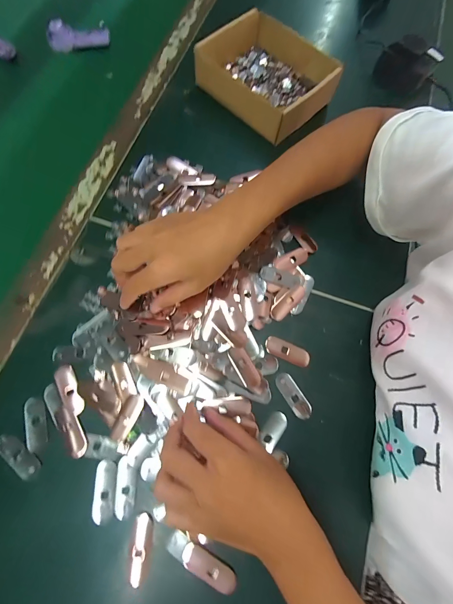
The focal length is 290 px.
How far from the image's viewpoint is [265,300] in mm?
335

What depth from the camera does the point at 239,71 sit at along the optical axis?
0.447 metres

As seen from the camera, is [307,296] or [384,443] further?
[307,296]

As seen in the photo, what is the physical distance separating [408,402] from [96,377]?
0.965 ft

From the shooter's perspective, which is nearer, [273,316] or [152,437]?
[152,437]

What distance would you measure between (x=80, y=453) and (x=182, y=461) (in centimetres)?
11.4

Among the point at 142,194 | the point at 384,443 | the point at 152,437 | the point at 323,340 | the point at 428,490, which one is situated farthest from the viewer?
the point at 142,194

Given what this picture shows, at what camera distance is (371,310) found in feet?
1.126

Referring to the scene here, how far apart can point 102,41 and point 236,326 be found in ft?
1.702

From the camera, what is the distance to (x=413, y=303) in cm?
25.8

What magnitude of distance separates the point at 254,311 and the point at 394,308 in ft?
0.460

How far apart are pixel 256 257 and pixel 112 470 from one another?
0.881 ft

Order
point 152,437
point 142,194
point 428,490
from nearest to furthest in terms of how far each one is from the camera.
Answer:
point 428,490 < point 152,437 < point 142,194

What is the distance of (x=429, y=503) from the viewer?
20.7 centimetres

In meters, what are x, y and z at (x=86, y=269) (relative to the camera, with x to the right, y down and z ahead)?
(-0.166, -0.038, 0.341)

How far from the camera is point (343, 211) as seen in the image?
39.0cm

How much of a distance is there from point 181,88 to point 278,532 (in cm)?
55.1

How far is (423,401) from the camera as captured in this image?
0.232 m

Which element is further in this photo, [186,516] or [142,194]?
[142,194]

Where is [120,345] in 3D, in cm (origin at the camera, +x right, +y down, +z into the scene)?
(-11.2, 4.6, 30.5)

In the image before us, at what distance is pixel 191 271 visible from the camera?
26.8cm

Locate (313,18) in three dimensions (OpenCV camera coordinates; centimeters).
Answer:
(30.5, -99.7, 101.7)

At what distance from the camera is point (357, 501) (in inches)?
11.16
